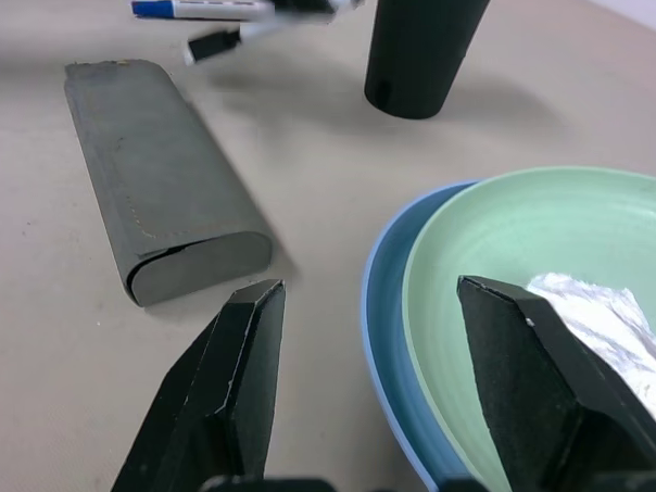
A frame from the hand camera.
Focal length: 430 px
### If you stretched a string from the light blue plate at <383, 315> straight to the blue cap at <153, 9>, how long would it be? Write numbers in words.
twenty centimetres

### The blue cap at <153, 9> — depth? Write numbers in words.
twenty-two centimetres

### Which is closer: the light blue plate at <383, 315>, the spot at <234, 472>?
the spot at <234, 472>

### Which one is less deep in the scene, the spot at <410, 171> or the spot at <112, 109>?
the spot at <112, 109>

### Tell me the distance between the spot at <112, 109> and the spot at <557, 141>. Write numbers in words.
thirty centimetres

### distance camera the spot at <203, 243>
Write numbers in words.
seventeen centimetres

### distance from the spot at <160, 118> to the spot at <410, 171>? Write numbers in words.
fifteen centimetres

